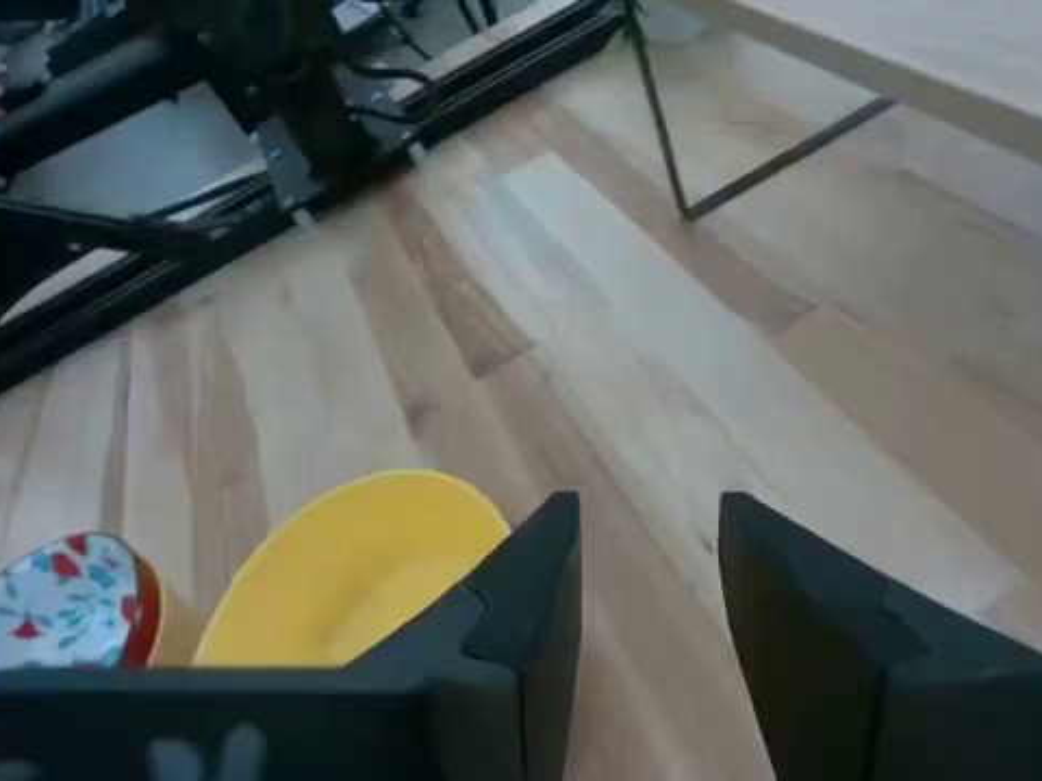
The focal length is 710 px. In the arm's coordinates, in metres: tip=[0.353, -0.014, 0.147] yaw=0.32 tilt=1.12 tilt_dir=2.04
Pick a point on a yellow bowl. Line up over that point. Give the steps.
Yellow bowl: at (374, 549)
Where the gripper would land: below the image
Offset right in the image ≈ -0.136 m
Offset up in the image ≈ 0.084 m
Image right, in the arm's axes = (cos(yaw), sin(yaw)) = (cos(0.32), sin(0.32)) = (0.949, 0.315)
Image up, in the arm's axes = (-sin(yaw), cos(yaw)) = (-0.315, 0.949)
Move = offset right × image right + offset up × image up = -0.136 × (0.949, 0.315) + 0.084 × (-0.315, 0.949) = (-0.156, 0.037) m
Goal = tip + move = (0.353, -0.014) + (-0.156, 0.037) = (0.197, 0.023) m
Distance to move = √((-0.156)² + 0.037²) = 0.160 m
Lined up before the move (within 0.02 m)? 0.160 ≥ 0.02, so no
